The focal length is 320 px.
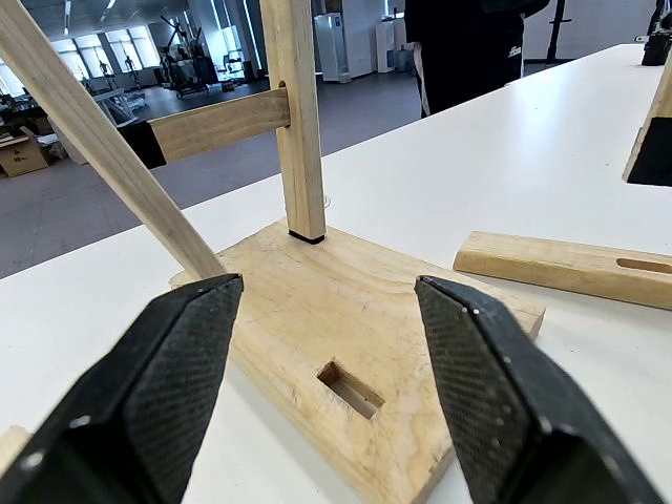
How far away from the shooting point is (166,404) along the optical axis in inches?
2.31

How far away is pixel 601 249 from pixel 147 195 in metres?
0.293

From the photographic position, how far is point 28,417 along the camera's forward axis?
0.663 feet

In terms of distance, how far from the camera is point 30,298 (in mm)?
312

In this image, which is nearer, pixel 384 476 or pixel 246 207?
pixel 384 476

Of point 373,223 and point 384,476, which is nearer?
point 384,476

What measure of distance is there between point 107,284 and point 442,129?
1.798 feet

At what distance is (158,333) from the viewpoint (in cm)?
6.1

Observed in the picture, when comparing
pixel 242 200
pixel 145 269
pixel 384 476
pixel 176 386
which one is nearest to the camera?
pixel 176 386

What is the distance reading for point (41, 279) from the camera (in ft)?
1.107

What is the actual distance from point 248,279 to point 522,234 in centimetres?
24.1

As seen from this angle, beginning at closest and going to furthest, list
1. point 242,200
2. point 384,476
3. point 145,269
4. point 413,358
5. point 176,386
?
point 176,386 → point 384,476 → point 413,358 → point 145,269 → point 242,200

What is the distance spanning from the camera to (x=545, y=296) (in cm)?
22.0

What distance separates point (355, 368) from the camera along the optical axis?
16.6 centimetres

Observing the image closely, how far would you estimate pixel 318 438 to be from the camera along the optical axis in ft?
0.472

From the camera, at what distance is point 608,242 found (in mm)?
260

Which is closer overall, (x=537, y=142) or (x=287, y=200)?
(x=287, y=200)

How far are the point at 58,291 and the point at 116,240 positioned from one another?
9.2 cm

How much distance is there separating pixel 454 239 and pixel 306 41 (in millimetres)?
198

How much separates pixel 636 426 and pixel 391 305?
130 millimetres

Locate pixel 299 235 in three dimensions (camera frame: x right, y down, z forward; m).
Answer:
(-0.033, -0.030, 0.288)

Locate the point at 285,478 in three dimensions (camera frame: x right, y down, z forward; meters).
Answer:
(-0.024, 0.101, 0.154)

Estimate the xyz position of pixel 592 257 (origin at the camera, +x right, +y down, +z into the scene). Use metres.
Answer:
(0.173, -0.007, 0.215)
